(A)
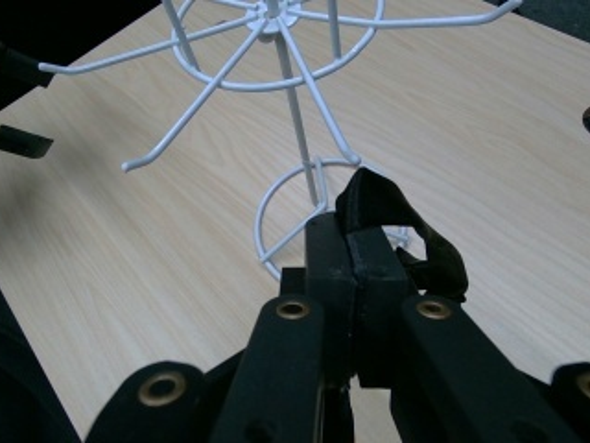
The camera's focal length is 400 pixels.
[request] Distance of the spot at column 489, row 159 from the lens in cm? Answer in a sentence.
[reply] Looking through the camera, the spot at column 489, row 159 is about 36.2cm away.
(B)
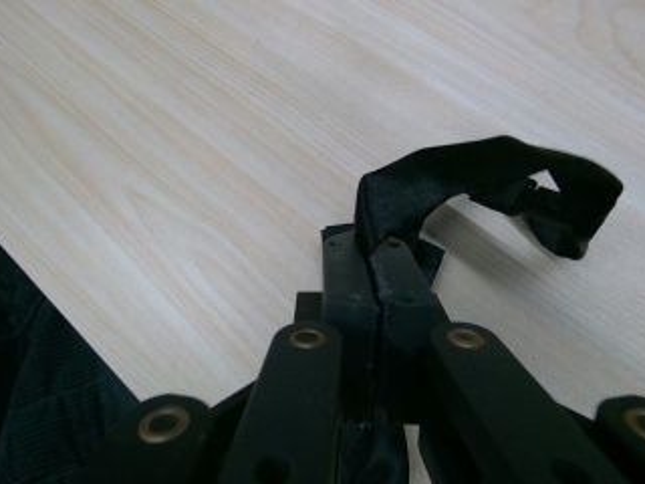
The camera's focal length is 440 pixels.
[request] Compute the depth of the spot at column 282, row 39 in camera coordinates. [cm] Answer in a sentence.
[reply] The picture puts the spot at column 282, row 39 at a depth of 21.3cm.
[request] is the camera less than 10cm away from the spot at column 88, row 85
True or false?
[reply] False.
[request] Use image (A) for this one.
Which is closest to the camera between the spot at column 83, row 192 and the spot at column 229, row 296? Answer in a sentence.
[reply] Of the spot at column 229, row 296 and the spot at column 83, row 192, the one nearer the lens is the spot at column 229, row 296.
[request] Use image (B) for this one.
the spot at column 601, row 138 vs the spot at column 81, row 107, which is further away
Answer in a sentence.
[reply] From the camera's viewpoint, the farther of the spot at column 601, row 138 and the spot at column 81, row 107 is the spot at column 81, row 107.
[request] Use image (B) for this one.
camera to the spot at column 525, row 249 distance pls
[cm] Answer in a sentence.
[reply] Seen from the camera, the spot at column 525, row 249 lies at a depth of 17.0cm.
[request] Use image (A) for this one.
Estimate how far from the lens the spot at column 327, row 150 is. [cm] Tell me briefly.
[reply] The spot at column 327, row 150 sits 39.8cm from the camera.
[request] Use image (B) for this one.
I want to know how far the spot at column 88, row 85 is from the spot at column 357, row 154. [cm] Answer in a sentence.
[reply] As the crow flies, the spot at column 88, row 85 to the spot at column 357, row 154 is 15.3cm.
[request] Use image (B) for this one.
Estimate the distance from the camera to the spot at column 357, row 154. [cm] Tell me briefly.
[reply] The depth of the spot at column 357, row 154 is 19.2cm.
